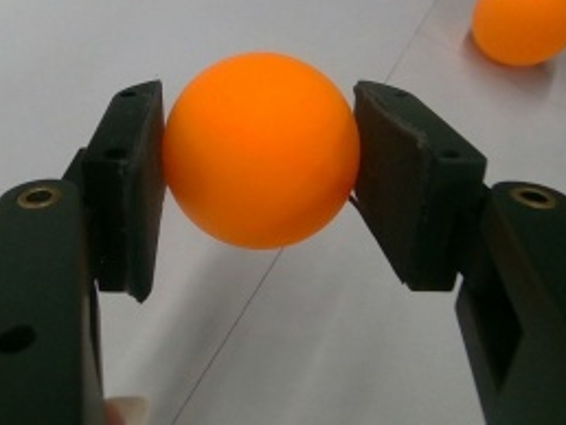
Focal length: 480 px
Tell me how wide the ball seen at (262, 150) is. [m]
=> It's about 0.040 metres across.
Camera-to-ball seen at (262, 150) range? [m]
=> 0.089 metres from the camera.
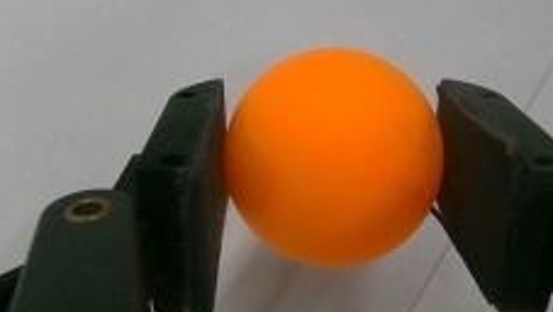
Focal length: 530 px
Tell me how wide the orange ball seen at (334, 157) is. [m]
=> It's about 0.039 metres across.
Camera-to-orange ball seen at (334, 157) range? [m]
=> 0.083 metres from the camera.
